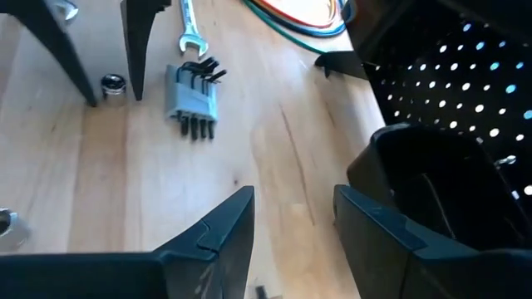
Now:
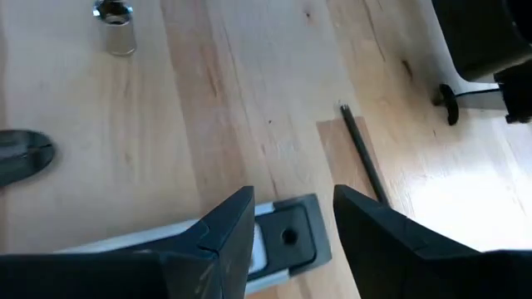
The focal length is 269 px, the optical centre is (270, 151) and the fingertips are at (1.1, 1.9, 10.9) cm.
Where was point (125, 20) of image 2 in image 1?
[5, 230]
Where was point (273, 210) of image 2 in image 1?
out of view
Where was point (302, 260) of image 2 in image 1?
out of view
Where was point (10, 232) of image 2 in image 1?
out of view
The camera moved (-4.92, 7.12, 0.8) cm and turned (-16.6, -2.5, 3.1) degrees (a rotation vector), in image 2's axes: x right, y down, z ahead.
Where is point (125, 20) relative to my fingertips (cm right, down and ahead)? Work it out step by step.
Match in image 1: (5, 230)
Lens distortion: small
With the camera's turn undone = (5, 230) rotated by (16.6, 2.5, -3.1) degrees = (41, 161)
Shift in y = 161 − 20 = 141 px
Pixels from centre = 161 − 151 = 10 px
Depth = (focal length × move down − pixels from centre × move ahead) / shift = (269 × 7.12 − 10 × 0.8) / 141 = (1915.28 − 8) / 141 = 1907.28 / 141 = 13.5 cm
Right of the camera = (x − centre x) × depth / focal length = (125 − 270) × 13.5 / 269 = -7.3 cm
Down from the camera = (y − centre y) × depth / focal length = (20 − 151) × 13.5 / 269 = -6.6 cm
From the fingertips = (right, down, depth) − fingertips = (-7.3, -6.6, 13.5) − (1.1, 1.9, 10.9) = (-8.4, -8.5, 2.6) cm
Would closing now pinch that exact spot? no
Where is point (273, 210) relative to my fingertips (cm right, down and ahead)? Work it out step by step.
Match in image 1: out of view, so can't triangulate
Depth ≈ 14.6 cm
Right of the camera = (x − centre x) × depth / focal length = (273 − 270) × 14.6 / 269 = 0.2 cm
Down from the camera = (y − centre y) × depth / focal length = (210 − 151) × 14.6 / 269 = 3.2 cm
From the fingertips = (right, down, depth) − fingertips = (0.2, 3.2, 14.6) − (1.1, 1.9, 10.9) = (-0.9, 1.3, 3.7) cm
Would closing now pinch that exact spot? no
